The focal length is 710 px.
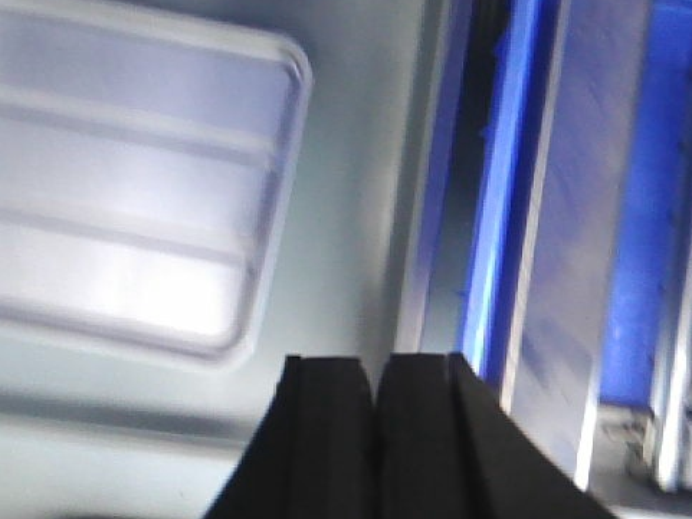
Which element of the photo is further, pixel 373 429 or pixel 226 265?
pixel 226 265

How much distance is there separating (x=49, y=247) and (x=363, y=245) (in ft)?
0.41

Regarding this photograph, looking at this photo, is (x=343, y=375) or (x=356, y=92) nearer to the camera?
(x=343, y=375)

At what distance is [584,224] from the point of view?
10.51 inches

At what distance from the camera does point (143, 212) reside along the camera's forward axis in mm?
292

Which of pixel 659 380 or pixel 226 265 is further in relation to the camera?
pixel 659 380

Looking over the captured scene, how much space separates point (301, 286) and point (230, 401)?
0.05 metres

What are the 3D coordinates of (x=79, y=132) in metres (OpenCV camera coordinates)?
(-0.109, -0.052, 0.293)

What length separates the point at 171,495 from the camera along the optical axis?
292 millimetres

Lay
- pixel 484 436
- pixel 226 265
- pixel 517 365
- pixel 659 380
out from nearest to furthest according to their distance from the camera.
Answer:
pixel 484 436, pixel 517 365, pixel 226 265, pixel 659 380

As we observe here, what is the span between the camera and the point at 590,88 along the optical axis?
26.7 cm

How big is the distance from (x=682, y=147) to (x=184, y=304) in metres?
0.22

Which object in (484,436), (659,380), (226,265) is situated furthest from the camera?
(659,380)

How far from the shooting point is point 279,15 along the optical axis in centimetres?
29.5

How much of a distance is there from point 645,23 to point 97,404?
262mm

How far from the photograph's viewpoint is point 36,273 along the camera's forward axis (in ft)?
0.96

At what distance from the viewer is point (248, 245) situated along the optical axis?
0.29 metres

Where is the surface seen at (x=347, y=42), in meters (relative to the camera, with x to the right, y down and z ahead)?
(0.001, -0.092, 0.296)

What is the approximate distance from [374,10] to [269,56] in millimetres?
49

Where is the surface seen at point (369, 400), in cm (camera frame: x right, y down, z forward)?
(0.3, 1.9, 9.8)

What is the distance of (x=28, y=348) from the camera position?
0.29 meters

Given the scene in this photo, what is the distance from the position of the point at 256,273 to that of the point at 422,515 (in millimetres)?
220

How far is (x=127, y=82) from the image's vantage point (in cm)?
29.4
